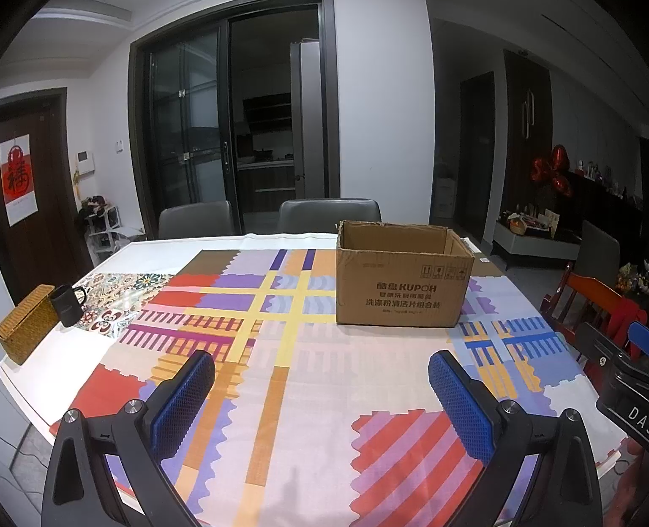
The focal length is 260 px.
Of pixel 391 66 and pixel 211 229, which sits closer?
pixel 211 229

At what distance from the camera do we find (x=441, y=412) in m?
0.289

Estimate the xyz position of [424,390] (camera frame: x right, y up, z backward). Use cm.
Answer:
(14.7, -18.3, -32.7)

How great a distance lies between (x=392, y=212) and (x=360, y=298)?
1.303m

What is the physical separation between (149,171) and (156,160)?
0.114 m

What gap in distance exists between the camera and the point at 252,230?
300.0cm

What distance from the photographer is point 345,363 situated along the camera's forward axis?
1.273 feet

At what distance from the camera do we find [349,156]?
1.481 m

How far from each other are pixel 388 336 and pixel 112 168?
7.747 feet

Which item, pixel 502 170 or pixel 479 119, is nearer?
pixel 502 170

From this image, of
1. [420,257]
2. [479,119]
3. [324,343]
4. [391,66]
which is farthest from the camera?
[479,119]

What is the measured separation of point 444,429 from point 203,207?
1107mm

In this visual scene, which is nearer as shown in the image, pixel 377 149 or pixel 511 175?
pixel 377 149

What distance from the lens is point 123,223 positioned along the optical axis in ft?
5.729

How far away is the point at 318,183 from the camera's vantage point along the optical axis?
169.4cm

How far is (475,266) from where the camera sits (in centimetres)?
66.9

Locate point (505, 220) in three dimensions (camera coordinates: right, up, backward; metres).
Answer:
(1.814, 0.457, -2.128)

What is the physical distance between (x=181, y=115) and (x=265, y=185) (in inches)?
81.38

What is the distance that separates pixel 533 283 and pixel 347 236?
7.804 feet

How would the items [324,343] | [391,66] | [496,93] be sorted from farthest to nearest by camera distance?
[496,93]
[391,66]
[324,343]

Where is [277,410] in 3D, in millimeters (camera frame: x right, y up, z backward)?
(-63, -199, -309)

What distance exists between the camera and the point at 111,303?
538 millimetres

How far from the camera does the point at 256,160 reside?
11.703ft
